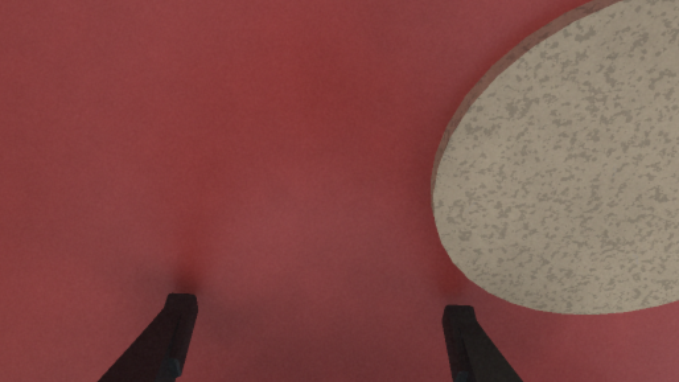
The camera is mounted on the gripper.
how far r the fingers from the coaster at pixel (x=604, y=155)
I need it in cm.

roughly 7.5cm

How far does pixel (x=638, y=328) lie from the point of view of this shot? I need it in cm.

roughly 14.7cm

how much to nudge the hand left or right for pixel (x=638, y=328)
I need it in cm.

right 8.6cm

What distance along the pointing axis separates the jaws from pixel (x=613, y=370)? I need it in cm.

roughly 0.6cm

In which direction and by how much should the end effector translate sideways to align with pixel (x=613, y=370)? I need it in cm.

right 8.6cm

